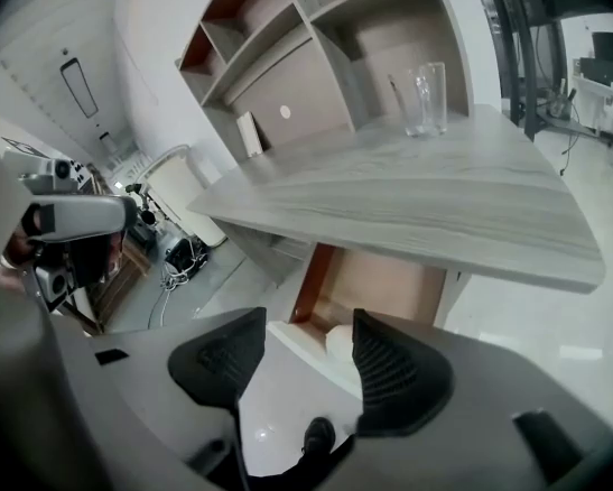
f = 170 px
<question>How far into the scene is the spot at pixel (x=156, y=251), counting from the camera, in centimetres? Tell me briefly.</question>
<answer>231.5 cm, roughly.</answer>
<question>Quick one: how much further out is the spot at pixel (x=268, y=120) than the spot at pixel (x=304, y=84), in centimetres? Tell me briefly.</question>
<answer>Close to 19.4 cm.</answer>
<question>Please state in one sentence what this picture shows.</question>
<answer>A gripper with two black fingers is positioned in front of a grey wood-grain desk with an open drawer beneath it and a clear glass vessel on top.</answer>
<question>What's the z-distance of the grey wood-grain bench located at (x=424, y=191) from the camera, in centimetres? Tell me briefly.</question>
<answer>It's roughly 12.1 cm from the lens.</answer>
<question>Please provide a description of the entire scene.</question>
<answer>The wide-angle view shows an indoor room with a grey wood-grain desk that carries a clear glass vessel and adjoins a set of shelves. A drawer below the desktop is open and holds a whitish object, while the two black fingers of a gripper appear in the foreground. Cables and assorted equipment are visible on the left, and a person's black shoe can be seen near the bottom.</answer>
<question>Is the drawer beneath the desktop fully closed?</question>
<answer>No, the drawer is open.</answer>
